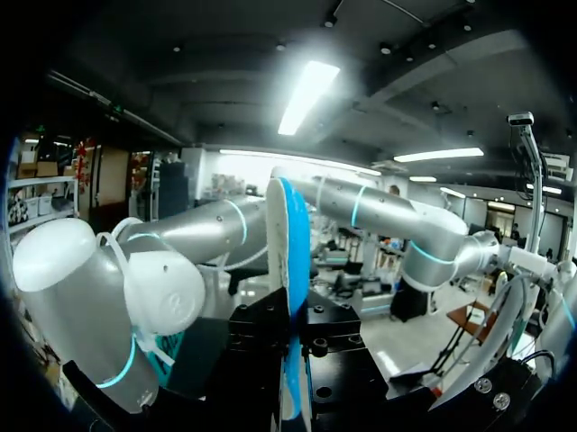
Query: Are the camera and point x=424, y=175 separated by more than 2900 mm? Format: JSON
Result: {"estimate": true}
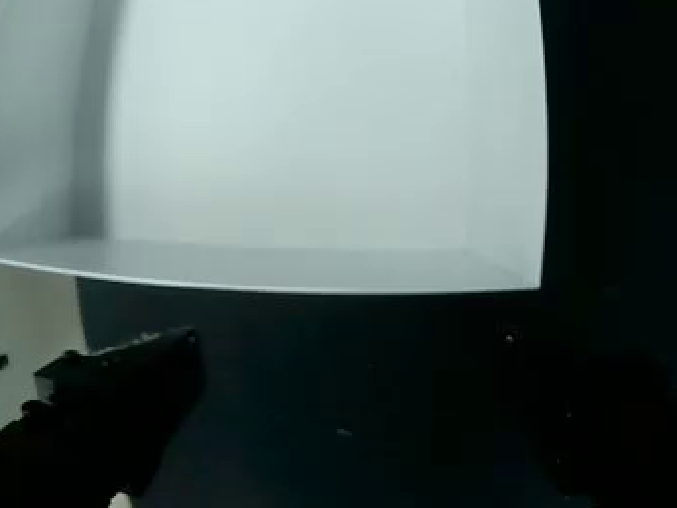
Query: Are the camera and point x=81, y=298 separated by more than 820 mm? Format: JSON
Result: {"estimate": false}
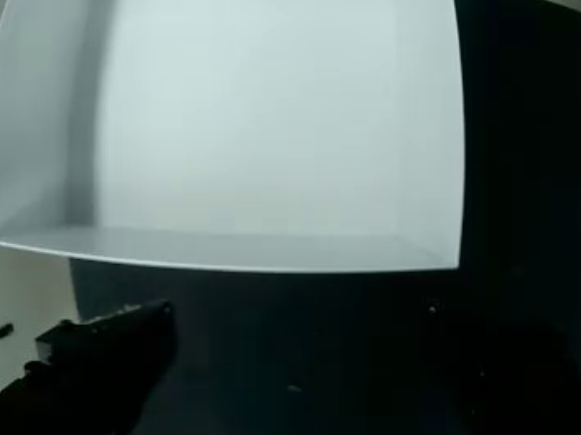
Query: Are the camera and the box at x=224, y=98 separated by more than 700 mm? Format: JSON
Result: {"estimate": false}
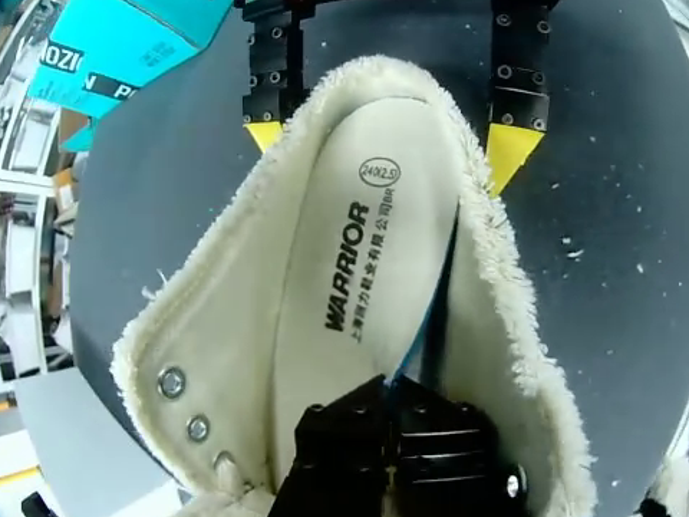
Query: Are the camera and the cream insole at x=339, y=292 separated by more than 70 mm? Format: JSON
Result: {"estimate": true}
